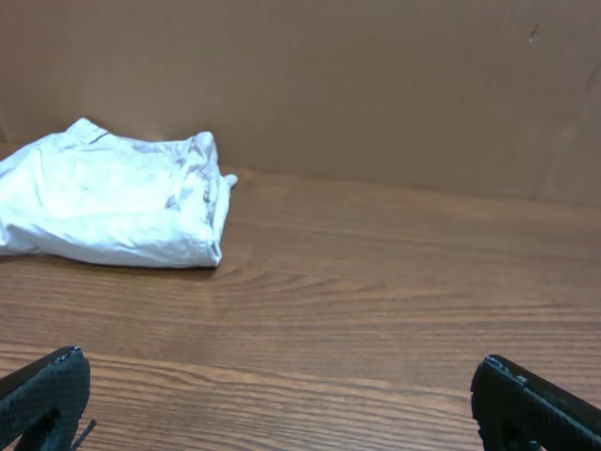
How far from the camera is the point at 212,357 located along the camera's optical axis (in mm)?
305

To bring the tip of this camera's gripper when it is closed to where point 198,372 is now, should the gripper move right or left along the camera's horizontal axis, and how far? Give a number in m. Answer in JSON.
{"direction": "left", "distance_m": 0.070}

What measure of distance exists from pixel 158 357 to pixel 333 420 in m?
0.135

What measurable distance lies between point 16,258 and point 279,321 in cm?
26.1

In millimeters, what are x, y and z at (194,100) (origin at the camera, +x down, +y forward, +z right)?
(-174, 563, -148)

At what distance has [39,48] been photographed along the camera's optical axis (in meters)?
0.525

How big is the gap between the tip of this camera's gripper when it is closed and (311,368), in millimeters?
225

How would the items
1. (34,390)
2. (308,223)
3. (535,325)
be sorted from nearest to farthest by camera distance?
(34,390)
(535,325)
(308,223)

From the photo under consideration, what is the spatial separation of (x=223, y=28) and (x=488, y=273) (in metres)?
0.433

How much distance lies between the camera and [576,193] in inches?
24.83

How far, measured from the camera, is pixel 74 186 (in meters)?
0.459

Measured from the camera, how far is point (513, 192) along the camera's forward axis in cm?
63.1

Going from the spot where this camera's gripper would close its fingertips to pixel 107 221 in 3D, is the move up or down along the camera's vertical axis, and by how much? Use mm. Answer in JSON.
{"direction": "up", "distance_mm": 38}

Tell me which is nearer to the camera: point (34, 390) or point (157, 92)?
point (34, 390)

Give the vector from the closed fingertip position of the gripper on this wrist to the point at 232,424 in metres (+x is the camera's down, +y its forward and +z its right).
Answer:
(0.095, 0.166, -0.040)

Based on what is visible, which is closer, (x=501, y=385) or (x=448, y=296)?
(x=501, y=385)

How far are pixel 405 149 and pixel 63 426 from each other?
1.875 feet

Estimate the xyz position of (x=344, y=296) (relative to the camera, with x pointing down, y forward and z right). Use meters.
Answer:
(0.067, 0.388, 0.042)

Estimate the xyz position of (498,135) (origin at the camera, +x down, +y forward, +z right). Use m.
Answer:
(-0.127, 0.584, 0.280)

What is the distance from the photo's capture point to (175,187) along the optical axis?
1.492ft

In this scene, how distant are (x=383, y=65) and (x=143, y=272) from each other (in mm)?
393

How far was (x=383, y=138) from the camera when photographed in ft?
1.929

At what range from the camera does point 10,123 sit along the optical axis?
585 millimetres

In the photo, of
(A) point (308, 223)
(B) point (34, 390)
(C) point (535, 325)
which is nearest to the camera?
(B) point (34, 390)

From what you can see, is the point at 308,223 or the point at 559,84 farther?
the point at 559,84

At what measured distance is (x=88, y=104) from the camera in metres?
0.567

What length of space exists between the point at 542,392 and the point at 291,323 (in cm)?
28.2
